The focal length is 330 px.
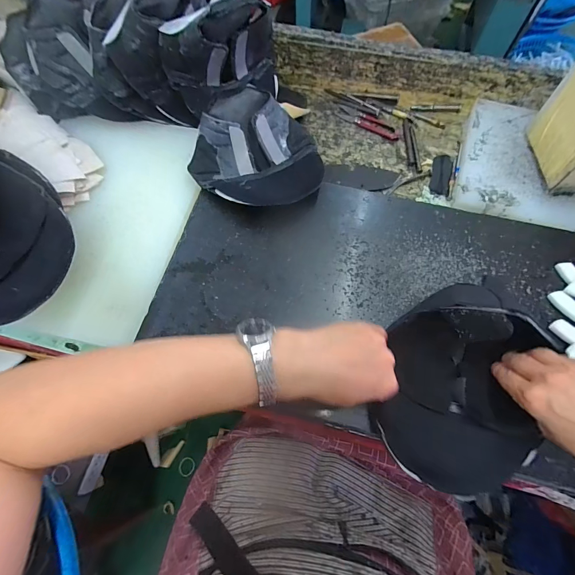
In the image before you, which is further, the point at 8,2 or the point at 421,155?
the point at 8,2

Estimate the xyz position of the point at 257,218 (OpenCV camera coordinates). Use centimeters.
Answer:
(-4.0, -9.2, 43.6)

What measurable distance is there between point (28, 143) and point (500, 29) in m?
1.671

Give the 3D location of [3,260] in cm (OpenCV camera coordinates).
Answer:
(-31.0, -2.9, 35.5)

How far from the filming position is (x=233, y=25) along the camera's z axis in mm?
430

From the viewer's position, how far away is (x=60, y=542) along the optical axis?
18.65 inches

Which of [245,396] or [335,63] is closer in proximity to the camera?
[245,396]

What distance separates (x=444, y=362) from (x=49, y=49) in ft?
2.204

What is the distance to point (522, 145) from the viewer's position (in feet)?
1.553

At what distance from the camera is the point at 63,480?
0.821m

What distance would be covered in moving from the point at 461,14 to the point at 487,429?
2439mm

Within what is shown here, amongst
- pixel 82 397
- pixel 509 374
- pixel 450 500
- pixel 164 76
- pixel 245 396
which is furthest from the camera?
pixel 164 76

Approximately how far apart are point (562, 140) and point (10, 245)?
0.670 meters

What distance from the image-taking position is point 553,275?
395mm

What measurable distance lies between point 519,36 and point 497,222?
4.737ft

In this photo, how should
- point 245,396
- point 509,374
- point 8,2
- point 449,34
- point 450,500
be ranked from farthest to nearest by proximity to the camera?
point 449,34, point 8,2, point 450,500, point 509,374, point 245,396

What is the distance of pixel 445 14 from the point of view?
6.039ft

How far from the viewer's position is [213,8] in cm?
40.2

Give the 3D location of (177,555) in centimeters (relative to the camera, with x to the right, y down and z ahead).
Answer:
(-12.2, 29.7, 36.2)

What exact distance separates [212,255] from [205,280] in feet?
0.115

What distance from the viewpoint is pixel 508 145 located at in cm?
47.6

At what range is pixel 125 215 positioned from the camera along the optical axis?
44.6cm
